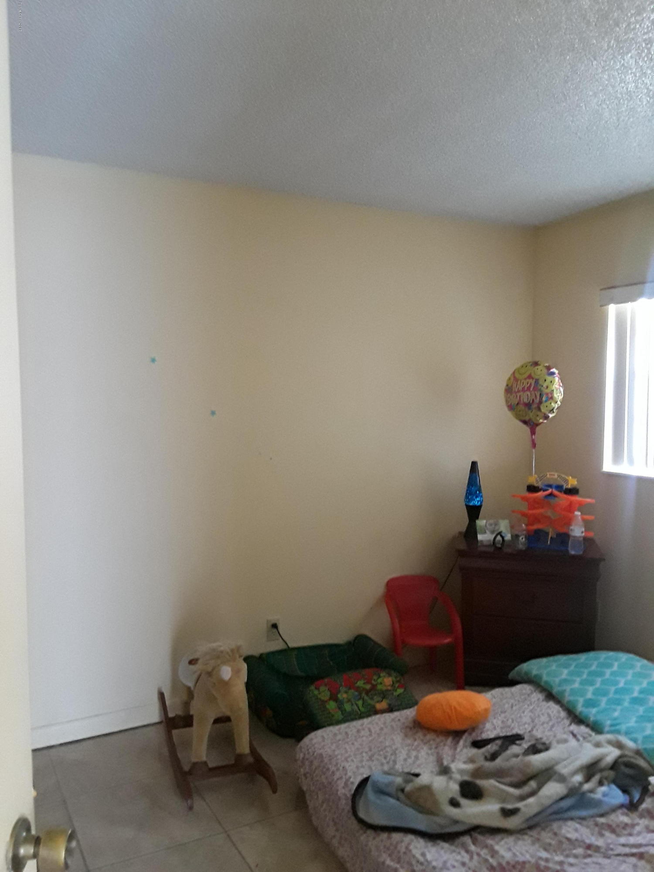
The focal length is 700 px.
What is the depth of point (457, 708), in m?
2.663
